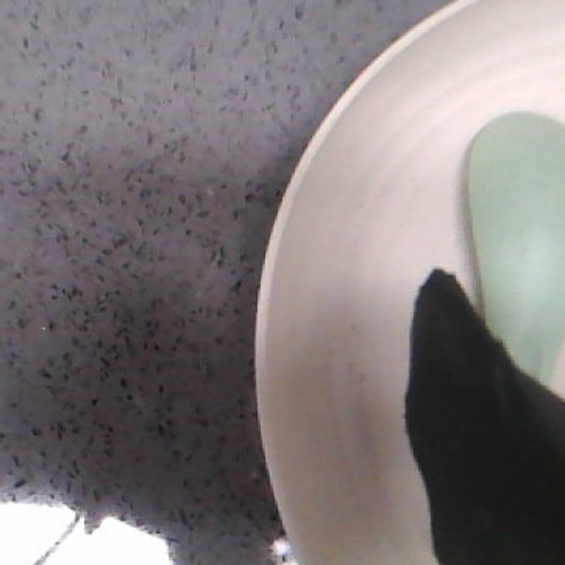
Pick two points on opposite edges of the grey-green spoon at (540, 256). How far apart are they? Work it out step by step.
Physical size: about 7.1 cm
Endpoints: (525, 113), (553, 369)
Size in pixels = sqrt((553 - 525)^2 + (369 - 113)^2) = 258 px
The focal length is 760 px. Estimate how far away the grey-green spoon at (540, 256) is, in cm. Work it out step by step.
Distance = focal length * physical size / size in pixels = 760 * 7.1 / 258 = 20.9 cm
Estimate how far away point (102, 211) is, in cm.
22.7
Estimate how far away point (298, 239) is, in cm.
20.0
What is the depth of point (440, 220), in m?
0.219
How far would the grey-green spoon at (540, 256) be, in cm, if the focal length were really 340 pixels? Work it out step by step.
Distance = focal length * physical size / size in pixels = 340 * 7.1 / 258 = 9.4 cm
